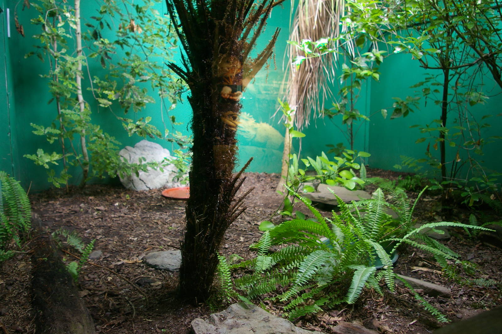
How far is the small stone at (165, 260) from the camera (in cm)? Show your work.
Opposite edges: (144, 261), (181, 260)
Physical span ~ 18.7 cm
Span in the image = sqrt((181 - 144)**2 + (261 - 260)**2) = 37 px
Focal length ~ 380 px
Depth = focal length * physical span / span in the image = 380 * 18.7 / 37 = 192.1 cm
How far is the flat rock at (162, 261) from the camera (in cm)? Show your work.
Opposite edges: (143, 260), (181, 260)
Physical span ~ 18.8 cm
Span in the image = 181 - 143 = 38 px
Depth = focal length * physical span / span in the image = 380 * 18.8 / 38 = 188.0 cm
